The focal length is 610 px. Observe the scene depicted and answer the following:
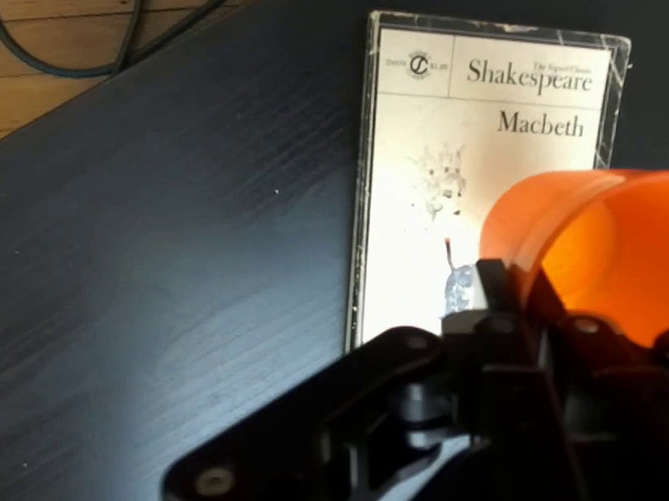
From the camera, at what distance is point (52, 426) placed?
272mm

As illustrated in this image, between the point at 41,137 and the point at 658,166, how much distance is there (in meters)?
0.268

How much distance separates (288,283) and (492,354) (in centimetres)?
16.4

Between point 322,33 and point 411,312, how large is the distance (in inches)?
4.92

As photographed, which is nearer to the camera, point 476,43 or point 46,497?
point 476,43

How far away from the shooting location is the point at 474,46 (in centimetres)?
23.5

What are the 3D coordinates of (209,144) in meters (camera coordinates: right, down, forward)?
(-0.050, -0.043, 0.252)

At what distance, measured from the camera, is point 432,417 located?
0.401ft

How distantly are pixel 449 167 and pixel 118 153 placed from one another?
0.133 metres

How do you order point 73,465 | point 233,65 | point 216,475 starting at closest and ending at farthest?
1. point 216,475
2. point 233,65
3. point 73,465

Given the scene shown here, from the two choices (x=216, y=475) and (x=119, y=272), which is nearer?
(x=216, y=475)

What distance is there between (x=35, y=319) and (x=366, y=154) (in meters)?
0.151

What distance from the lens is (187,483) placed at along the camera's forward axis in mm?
86

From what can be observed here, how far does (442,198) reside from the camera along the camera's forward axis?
255 mm

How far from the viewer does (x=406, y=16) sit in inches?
9.13

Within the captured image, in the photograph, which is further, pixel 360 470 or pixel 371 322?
pixel 371 322

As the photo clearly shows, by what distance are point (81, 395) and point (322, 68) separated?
6.75 inches

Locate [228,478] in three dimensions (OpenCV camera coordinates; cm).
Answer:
(-1.5, 3.2, 8.7)

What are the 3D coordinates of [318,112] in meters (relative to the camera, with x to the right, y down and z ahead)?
(-0.007, -0.058, 0.253)

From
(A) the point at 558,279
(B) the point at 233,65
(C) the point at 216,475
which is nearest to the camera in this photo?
(C) the point at 216,475

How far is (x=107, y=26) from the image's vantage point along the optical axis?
774mm

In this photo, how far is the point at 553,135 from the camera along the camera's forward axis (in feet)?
0.818

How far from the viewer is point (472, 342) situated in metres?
0.122
